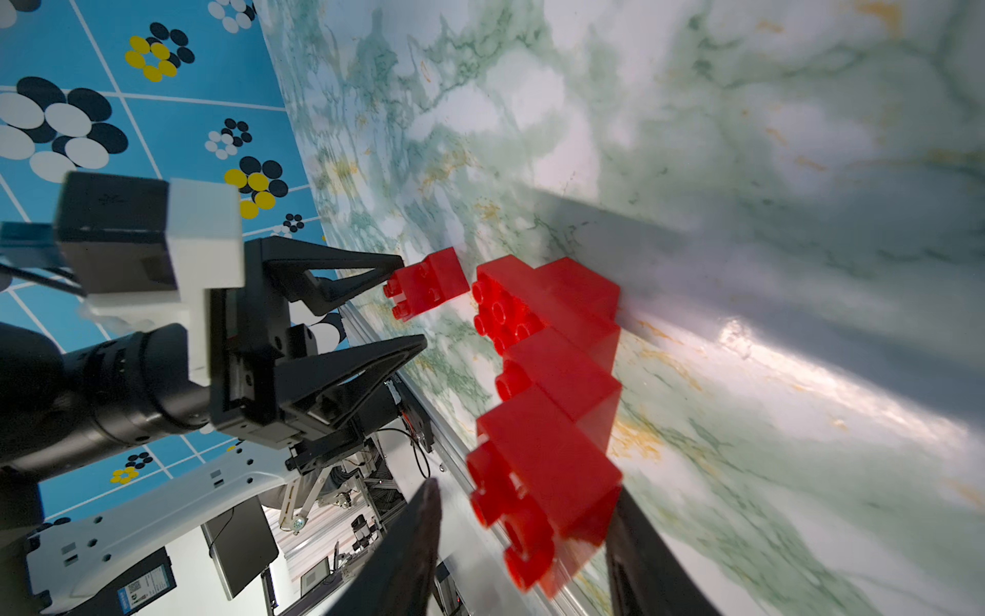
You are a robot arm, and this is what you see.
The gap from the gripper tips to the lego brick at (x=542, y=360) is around 3.6 cm.
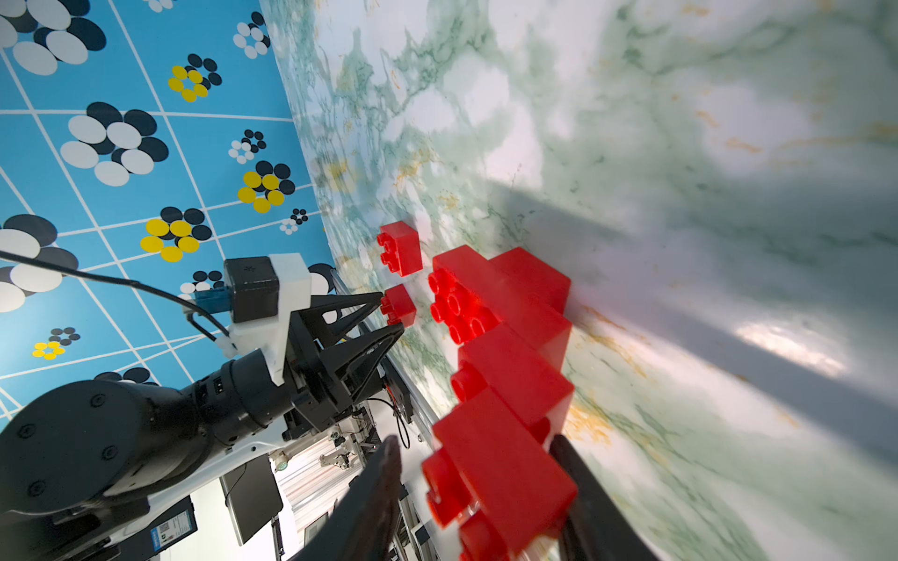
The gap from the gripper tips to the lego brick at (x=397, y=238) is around 16.2 cm.
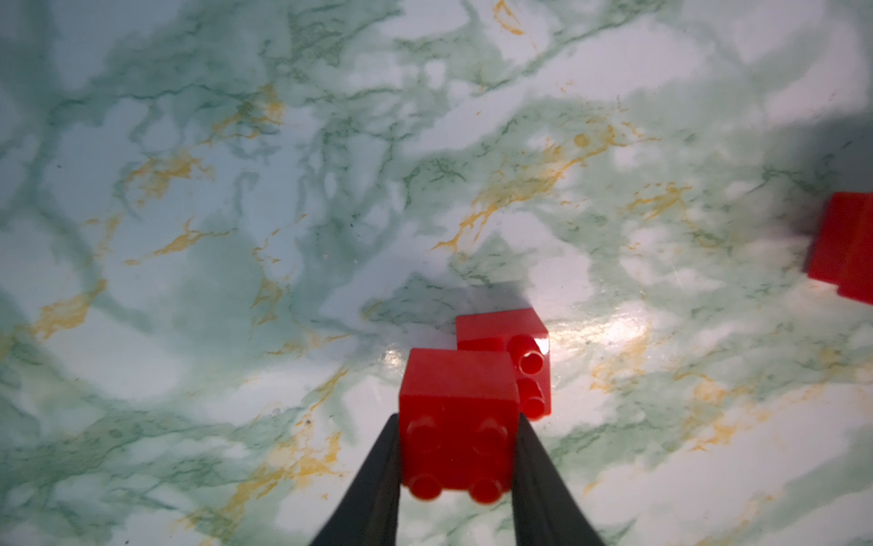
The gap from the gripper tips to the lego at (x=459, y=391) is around 2.0 cm.
